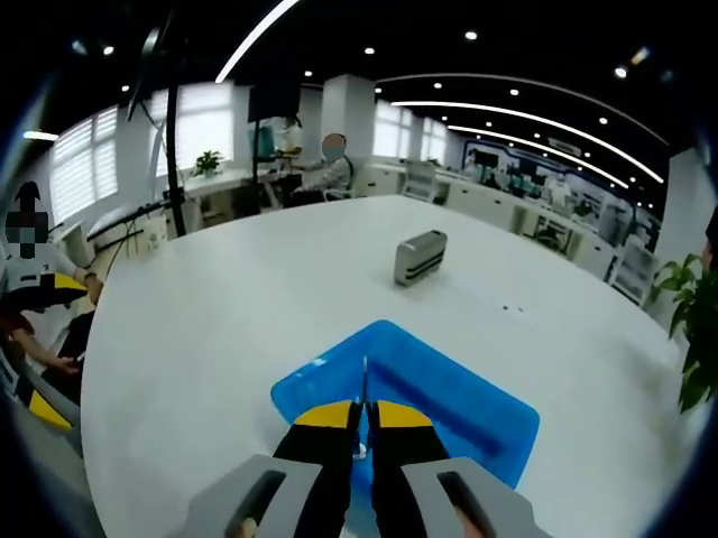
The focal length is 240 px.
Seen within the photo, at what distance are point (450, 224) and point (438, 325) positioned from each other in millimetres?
523

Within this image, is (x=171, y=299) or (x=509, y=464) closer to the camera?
(x=509, y=464)

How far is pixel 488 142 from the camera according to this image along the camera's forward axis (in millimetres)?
4508

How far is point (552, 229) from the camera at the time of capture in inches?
123.94

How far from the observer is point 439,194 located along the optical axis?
265.2 centimetres

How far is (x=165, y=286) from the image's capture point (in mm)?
310

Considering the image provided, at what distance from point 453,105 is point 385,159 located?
2.078 metres

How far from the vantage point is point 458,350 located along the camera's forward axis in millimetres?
256

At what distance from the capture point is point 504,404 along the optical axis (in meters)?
0.143

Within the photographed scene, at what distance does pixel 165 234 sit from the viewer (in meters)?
0.427

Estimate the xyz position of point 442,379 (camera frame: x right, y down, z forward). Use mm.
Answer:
(67, 77, 179)

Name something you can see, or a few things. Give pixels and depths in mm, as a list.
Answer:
- blue container [470, 413]: 165 mm

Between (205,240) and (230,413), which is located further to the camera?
(205,240)

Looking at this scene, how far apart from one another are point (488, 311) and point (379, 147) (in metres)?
5.511

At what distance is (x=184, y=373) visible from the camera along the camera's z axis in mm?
187

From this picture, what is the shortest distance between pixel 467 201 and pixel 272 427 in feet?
8.785

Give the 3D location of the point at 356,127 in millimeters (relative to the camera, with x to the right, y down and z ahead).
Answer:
(-101, -2827, 3515)

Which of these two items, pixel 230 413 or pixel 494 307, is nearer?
pixel 230 413
